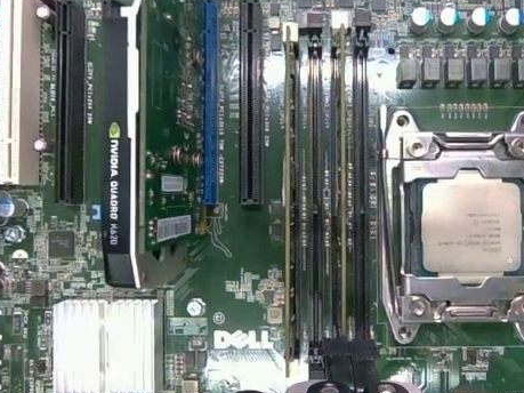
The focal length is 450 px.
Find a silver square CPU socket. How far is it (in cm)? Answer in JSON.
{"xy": [470, 226], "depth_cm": 19.5}
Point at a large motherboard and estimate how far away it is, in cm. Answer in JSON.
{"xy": [220, 295], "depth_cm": 20.2}
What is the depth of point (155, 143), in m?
0.141
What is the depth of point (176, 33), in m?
0.159
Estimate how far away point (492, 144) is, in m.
0.198
